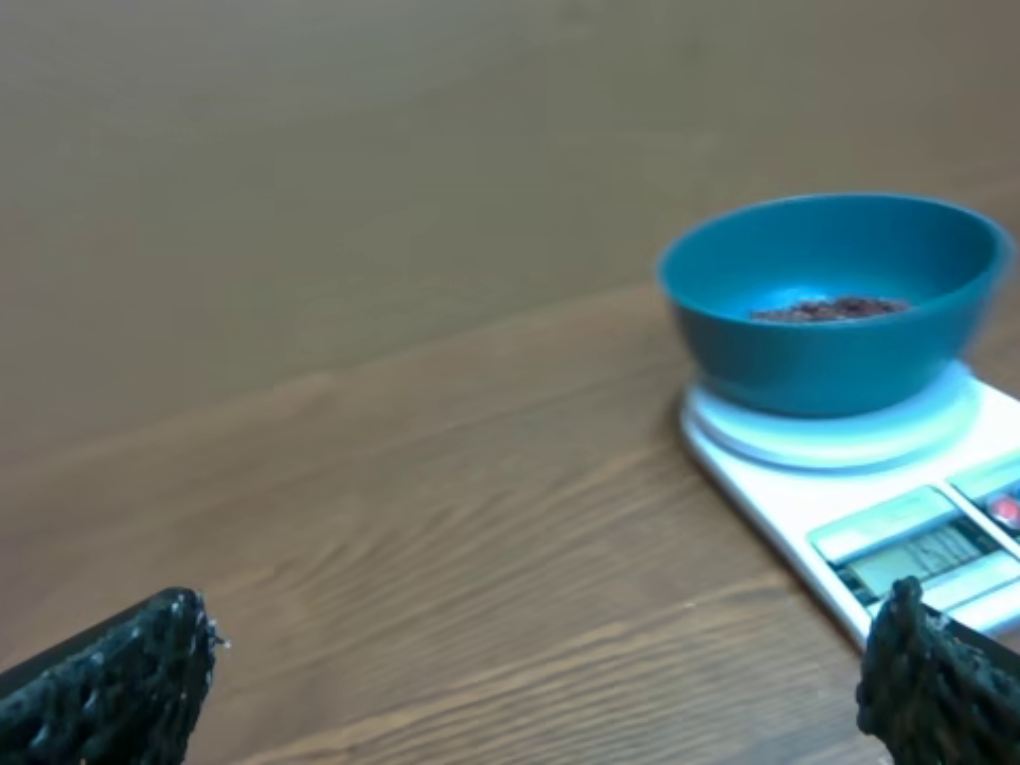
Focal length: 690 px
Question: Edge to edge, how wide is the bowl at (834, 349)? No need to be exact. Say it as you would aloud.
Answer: Fourteen centimetres.

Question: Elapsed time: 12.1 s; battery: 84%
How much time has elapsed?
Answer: 12.1 s

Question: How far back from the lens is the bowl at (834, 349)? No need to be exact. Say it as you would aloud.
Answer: Thirty centimetres.

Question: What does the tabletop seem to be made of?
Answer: wood

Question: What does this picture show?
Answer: A teal bowl with a little dark, crumbly material inside sits on a white digital scale on a brown table, with two dark gripper tips at the lower edges.

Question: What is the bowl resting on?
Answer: a white digital scale

